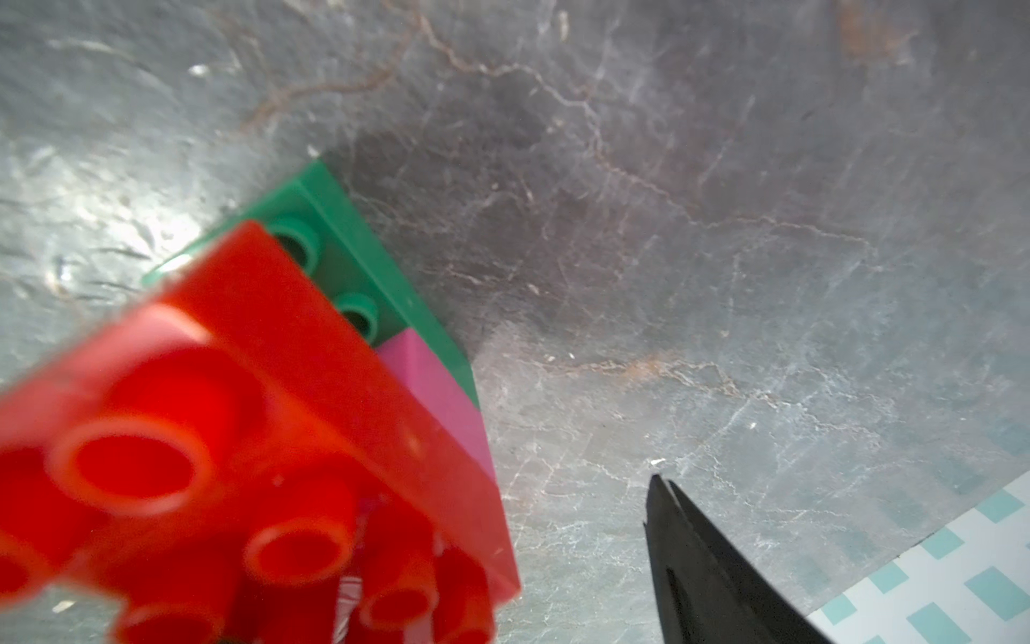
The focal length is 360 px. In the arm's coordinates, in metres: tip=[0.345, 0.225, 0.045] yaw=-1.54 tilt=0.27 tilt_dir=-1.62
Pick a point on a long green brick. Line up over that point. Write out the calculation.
Long green brick: at (357, 222)
Going straight down, the gripper lands at: (497, 425)
Offset right in the picture: about -0.032 m
Offset up in the picture: about 0.068 m
Picture right, in the arm's axes = (cos(yaw), sin(yaw)) = (cos(-1.54), sin(-1.54)) = (0.031, -1.000)
Picture up, in the arm's axes = (-sin(yaw), cos(yaw)) = (1.000, 0.031)
Move = offset right * picture right + offset up * picture up = -0.032 * (0.031, -1.000) + 0.068 * (1.000, 0.031) = (0.067, 0.034) m
Target = tip + move = (0.345, 0.225) + (0.067, 0.034) = (0.412, 0.259) m
Distance to move = sqrt(0.067^2 + 0.034^2) = 0.075 m
Already lined up (within 0.02 m)? 0.075 >= 0.02, so no
